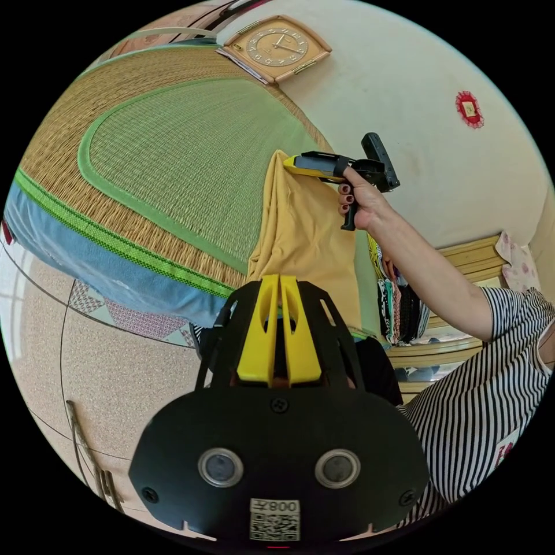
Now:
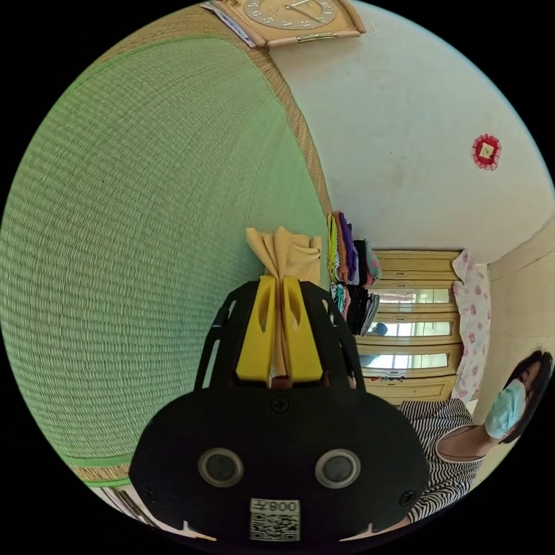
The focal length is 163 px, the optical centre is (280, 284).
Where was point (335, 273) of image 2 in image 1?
[379, 265]
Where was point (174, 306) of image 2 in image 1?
[240, 174]
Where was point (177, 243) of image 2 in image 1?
[245, 154]
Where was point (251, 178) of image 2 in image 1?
[286, 151]
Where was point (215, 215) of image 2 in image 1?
[265, 155]
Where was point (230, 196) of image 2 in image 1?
[273, 153]
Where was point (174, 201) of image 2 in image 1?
[243, 140]
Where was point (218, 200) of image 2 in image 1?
[266, 151]
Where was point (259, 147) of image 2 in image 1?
[288, 139]
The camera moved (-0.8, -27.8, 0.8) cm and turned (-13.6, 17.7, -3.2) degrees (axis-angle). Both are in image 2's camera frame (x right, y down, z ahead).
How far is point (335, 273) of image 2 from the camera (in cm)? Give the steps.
Same point in image 1: (379, 265)
Lens distortion: too large to triangulate
Depth by eye ≈ 112.7 cm
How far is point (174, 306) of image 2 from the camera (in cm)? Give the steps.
Same point in image 1: (240, 174)
Lens distortion: too large to triangulate
Depth by eye ≈ 15.7 cm
